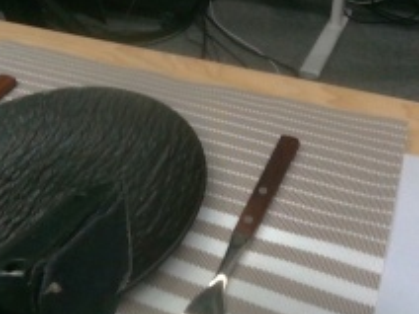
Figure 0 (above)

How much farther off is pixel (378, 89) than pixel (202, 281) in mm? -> Roughly 1107 millimeters.
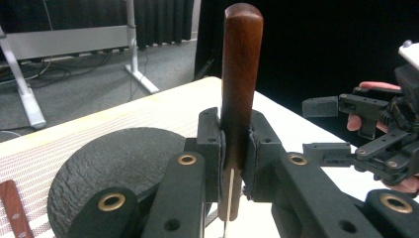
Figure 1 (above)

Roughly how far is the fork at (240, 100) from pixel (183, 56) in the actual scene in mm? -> Roughly 2275 millimeters.
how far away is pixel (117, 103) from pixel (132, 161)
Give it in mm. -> Roughly 1264 millimeters.
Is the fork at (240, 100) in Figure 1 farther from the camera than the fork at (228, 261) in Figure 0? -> No.
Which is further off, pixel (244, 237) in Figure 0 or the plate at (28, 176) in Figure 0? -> The plate at (28, 176) in Figure 0.
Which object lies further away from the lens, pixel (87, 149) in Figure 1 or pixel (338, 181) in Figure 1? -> Pixel (338, 181) in Figure 1.
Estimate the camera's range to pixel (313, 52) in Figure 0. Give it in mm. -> Roughly 1514 millimeters.
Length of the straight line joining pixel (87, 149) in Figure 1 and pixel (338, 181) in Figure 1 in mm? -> Roughly 414 millimeters.
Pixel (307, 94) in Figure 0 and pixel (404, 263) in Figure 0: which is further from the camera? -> Pixel (307, 94) in Figure 0.
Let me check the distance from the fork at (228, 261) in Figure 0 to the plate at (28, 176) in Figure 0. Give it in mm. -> Roughly 161 millimeters.
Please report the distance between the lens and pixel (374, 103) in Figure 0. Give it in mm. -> Roughly 399 millimeters.
